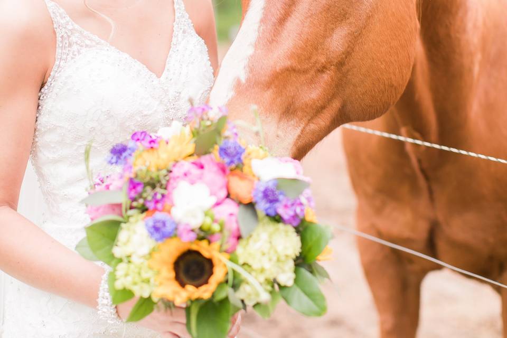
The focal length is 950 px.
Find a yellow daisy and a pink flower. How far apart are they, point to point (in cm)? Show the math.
Yellow daisy: pixel (166, 152), depth ~ 109.1 cm
Pink flower: pixel (200, 175), depth ~ 106.9 cm
Difference across the image ~ 4.8 cm
Depth difference = 109.1 - 106.9 = 2.2 cm
Total distance = sqrt(difference across the image**2 + depth difference**2) = sqrt(4.8**2 + 2.2**2) = 5.3 cm
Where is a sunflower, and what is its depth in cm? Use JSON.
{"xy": [188, 270], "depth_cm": 105.2}
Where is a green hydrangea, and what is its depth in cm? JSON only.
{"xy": [268, 257], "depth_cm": 105.2}
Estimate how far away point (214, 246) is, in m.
1.039
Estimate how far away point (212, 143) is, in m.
1.100
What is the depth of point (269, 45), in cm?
132.0
